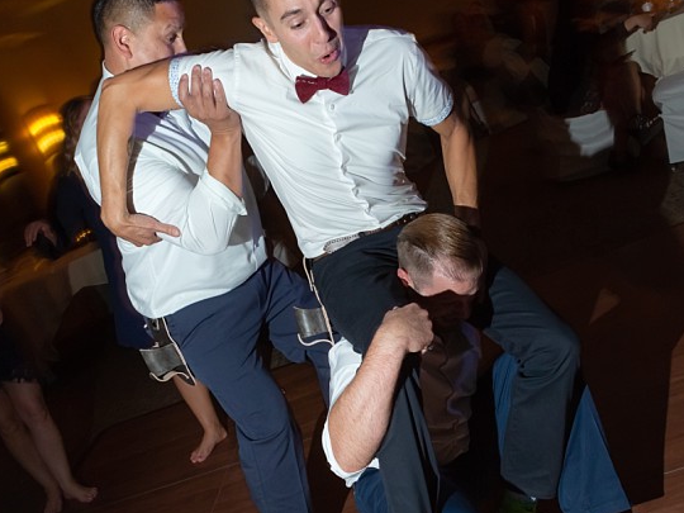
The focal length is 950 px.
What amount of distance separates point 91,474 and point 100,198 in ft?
5.76

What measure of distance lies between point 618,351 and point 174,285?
153 cm

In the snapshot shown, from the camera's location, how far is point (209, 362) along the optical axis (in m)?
2.32

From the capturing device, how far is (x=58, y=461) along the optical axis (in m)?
3.33

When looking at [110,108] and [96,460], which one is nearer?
[110,108]

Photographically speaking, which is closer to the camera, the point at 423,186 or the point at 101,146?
the point at 101,146

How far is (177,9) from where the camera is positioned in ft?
7.41

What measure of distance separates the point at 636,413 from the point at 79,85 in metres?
4.13

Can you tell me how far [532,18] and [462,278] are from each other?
5.43 meters

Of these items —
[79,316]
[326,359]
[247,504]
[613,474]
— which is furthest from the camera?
[79,316]

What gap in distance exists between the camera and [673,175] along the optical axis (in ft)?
15.9

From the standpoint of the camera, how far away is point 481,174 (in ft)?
19.7

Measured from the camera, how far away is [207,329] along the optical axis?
7.61 ft

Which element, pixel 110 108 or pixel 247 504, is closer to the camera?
pixel 110 108

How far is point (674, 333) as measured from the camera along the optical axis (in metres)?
3.06

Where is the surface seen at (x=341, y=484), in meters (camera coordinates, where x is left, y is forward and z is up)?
(0.00, 2.88, -0.70)

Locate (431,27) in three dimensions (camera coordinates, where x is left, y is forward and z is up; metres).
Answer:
(-0.64, 6.92, 1.65)

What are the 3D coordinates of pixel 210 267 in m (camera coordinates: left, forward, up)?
(0.32, 2.30, -0.03)

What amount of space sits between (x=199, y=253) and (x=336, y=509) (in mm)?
974

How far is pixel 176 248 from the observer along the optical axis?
7.51 feet

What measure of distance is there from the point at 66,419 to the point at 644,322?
9.06ft

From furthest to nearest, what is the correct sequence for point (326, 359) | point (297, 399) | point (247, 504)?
1. point (297, 399)
2. point (247, 504)
3. point (326, 359)

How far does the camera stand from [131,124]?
208 cm
